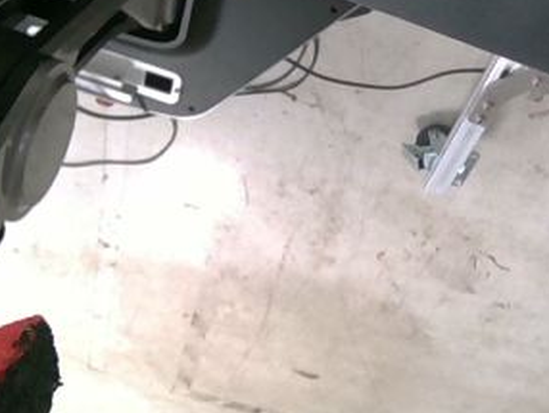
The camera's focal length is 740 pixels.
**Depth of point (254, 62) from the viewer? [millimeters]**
Point (254, 62) appears at a camera distance of 960 mm.

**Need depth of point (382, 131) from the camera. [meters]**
The distance between the lens and point (382, 131) is 1.401 m.

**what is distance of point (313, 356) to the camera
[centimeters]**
The z-distance from the camera to point (313, 356) is 202.6 cm.

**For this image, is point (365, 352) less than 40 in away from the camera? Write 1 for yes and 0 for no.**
0

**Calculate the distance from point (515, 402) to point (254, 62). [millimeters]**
The Euclidean distance from point (515, 402) to point (254, 62) measures 1433 mm.

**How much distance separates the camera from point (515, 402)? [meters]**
The camera sees point (515, 402) at a depth of 1.992 m.

